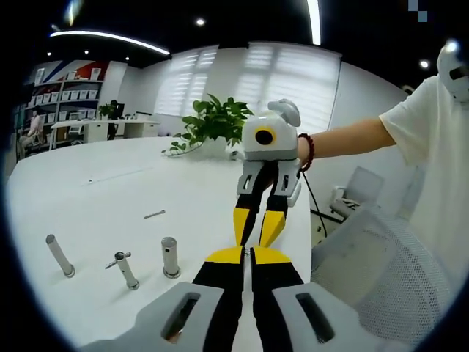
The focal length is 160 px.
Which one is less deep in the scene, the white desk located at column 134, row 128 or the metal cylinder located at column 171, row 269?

metal cylinder

